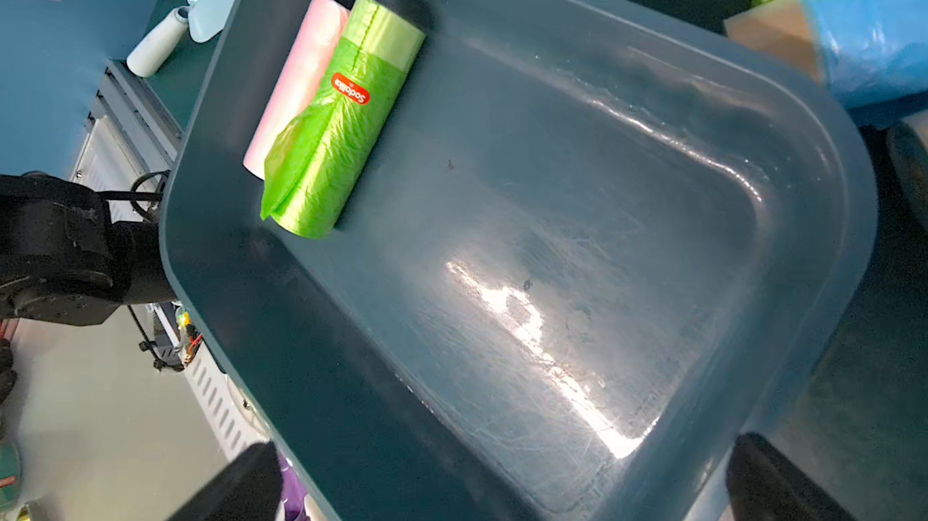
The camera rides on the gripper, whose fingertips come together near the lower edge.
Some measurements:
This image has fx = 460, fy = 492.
fingertips to the green roll at x=320, y=150 along approach axis: 0.209 metres
gripper line-up move for the pink roll at x=325, y=18: left: 0.112 metres / up: 0.064 metres
forward reach from fingertips to the pink roll at x=325, y=18: 0.262 metres
the green roll at x=320, y=150 side relative to gripper (left/right): left
